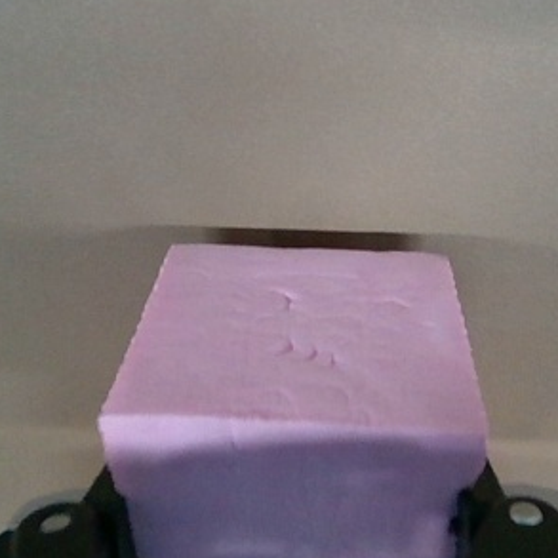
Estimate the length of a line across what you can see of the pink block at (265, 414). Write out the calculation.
Actual size ≈ 6.0 cm
Edges: (104, 408), (484, 423)
Size in pixels = √((484 - 104)² + (423 - 408)²) = 380 px
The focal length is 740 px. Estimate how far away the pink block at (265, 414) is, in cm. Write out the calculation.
Distance = focal length × actual size / size in pixels = 740 × 6.0 / 380 = 11.7 cm
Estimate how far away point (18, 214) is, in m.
0.173
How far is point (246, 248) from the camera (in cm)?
16.3
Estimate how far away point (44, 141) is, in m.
0.165
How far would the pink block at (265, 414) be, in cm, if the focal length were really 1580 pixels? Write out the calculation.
Distance = focal length × actual size / size in pixels = 1580 × 6.0 / 380 = 24.9 cm
